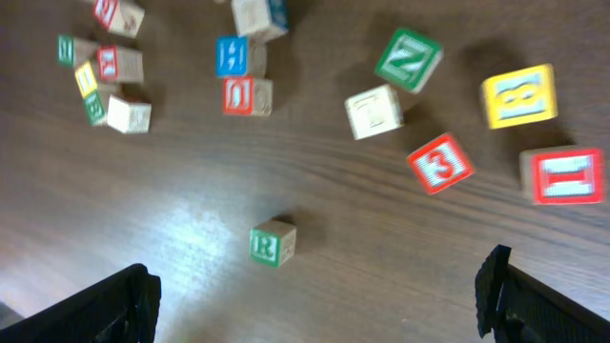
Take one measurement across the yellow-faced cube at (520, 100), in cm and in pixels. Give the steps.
True size ~ 3.0 cm
Edge pixels: (515, 71), (525, 123)
Size in the image = sqrt((525 - 515)**2 + (123 - 71)**2) = 53 px
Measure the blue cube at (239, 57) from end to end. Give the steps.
True size ~ 4.2 cm
Edge pixels: (216, 57), (266, 57)
Size in the image = 266 - 216 = 50 px
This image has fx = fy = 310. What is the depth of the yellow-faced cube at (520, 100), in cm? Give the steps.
Distance from the camera = focal length * true size / size in the image = 310 * 3.0 / 53 = 17.5 cm
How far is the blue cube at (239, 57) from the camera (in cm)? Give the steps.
Distance from the camera = focal length * true size / size in the image = 310 * 4.2 / 50 = 26.0 cm
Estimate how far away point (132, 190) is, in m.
0.378
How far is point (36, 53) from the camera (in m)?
0.419
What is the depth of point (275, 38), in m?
0.265
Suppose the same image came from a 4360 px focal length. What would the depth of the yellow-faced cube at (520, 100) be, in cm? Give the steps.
Distance from the camera = focal length * true size / size in the image = 4360 * 3.0 / 53 = 246.8 cm
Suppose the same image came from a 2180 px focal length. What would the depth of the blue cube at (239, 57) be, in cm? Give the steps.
Distance from the camera = focal length * true size / size in the image = 2180 * 4.2 / 50 = 183.1 cm
